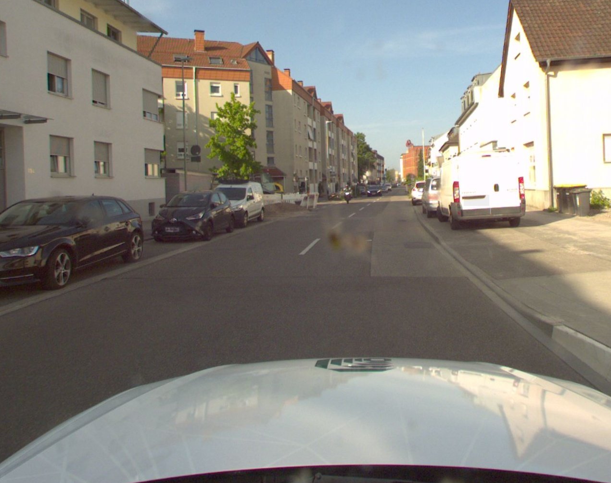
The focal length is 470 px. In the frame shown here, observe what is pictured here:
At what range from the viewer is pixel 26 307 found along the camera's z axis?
658 cm

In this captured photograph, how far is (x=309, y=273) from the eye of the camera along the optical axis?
8133mm

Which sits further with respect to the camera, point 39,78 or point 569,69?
point 569,69

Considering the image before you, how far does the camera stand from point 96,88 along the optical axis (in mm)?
18480

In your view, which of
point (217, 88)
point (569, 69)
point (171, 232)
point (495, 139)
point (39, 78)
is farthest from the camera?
point (217, 88)

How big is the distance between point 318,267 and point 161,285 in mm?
2722

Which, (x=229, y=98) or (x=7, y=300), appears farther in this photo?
(x=229, y=98)

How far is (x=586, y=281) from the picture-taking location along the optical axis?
252 inches

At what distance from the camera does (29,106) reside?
1494 cm

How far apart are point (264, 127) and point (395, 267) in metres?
42.8

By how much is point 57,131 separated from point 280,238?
28.6 ft

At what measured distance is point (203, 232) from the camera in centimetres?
1374

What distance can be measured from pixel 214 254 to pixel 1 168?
27.8 feet

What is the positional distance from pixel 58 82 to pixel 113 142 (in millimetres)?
3327

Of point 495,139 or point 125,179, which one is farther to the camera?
point 495,139

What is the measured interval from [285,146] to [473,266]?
1707 inches

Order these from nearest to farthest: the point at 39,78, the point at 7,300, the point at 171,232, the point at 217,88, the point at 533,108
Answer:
the point at 7,300 < the point at 171,232 < the point at 39,78 < the point at 533,108 < the point at 217,88

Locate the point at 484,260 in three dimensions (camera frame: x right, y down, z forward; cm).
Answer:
(350, 35, 887)

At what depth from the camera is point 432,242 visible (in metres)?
12.0

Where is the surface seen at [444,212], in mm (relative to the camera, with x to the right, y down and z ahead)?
(4888, -979, 15857)

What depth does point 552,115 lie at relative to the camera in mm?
17692

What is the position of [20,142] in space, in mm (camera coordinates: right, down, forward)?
(-8571, -3031, 14759)

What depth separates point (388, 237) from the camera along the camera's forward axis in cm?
1340
